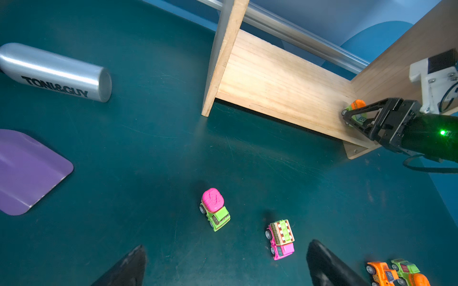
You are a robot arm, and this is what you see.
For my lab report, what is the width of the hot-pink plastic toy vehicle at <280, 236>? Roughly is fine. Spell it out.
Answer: thirty-five millimetres
